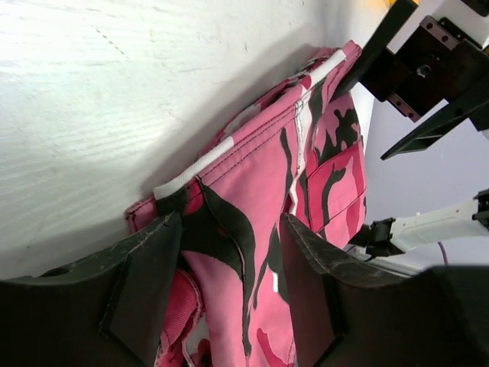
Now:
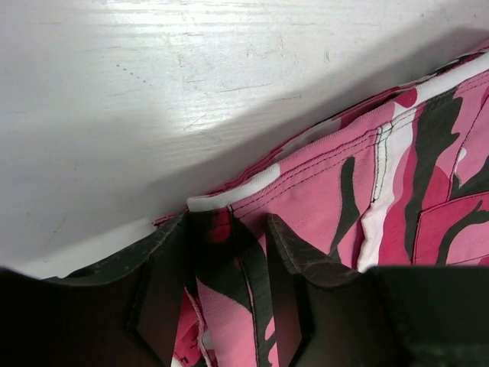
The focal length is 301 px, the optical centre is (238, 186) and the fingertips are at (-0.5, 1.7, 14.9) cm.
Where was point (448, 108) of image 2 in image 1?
[320, 94]
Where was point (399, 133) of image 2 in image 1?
[305, 109]
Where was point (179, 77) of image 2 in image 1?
[150, 52]
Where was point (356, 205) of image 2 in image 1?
[291, 171]
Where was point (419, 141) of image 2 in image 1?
[312, 118]
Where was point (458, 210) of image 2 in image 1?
[324, 173]
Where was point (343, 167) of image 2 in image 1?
[281, 137]
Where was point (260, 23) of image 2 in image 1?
[205, 9]
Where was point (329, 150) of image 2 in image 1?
[267, 121]
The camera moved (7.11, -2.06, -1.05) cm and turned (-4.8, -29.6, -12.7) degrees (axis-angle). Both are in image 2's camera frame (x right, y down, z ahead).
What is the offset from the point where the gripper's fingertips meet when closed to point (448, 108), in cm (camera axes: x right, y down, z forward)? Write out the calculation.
In image 1: (320, 94)
Lens distortion: small
Without the rotation = (320, 94) rotated by (4.8, 29.6, 12.7) degrees = (579, 74)
Parallax in x = 579 - 448 = 131 px
Pixels from centre = 579 - 238 = 341 px
Depth = (focal length * move right - pixels from centre * move ahead) / parallax = (301 * 7.11 - 341 * (-1.05)) / 131 = (2140.11 - (-358.05)) / 131 = 2498.16 / 131 = 19.1 cm
Right of the camera ≈ 13.5 cm
Down from the camera ≈ -5.0 cm
Offset = (right, down, depth) - fingertips = (13.5, -5.0, 19.1) - (-0.5, 1.7, 14.9) = (14.0, -6.7, 4.2) cm
Between the fingers? no
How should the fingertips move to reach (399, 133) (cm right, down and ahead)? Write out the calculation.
In image 1: (305, 109)
Lens distortion: small
Without the rotation = (305, 109) rotated by (4.8, 29.6, 12.7) degrees = (543, 94)
Parallax in x = 543 - 399 = 144 px
Pixels from centre = 543 - 238 = 305 px
Depth = (focal length * move right - pixels from centre * move ahead) / parallax = (301 * 7.11 - 305 * (-1.05)) / 144 = (2140.11 - (-320.25)) / 144 = 2460.36 / 144 = 17.1 cm
Right of the camera = (x - centre x) * depth / focal length = (399 - 238) * 17.1 / 301 = 9.1 cm
Down from the camera = (y - centre y) * depth / focal length = (133 - 186) * 17.1 / 301 = -3.0 cm
Offset = (right, down, depth) - fingertips = (9.1, -3.0, 17.1) - (-0.5, 1.7, 14.9) = (9.6, -4.7, 2.2) cm
Between the fingers? no
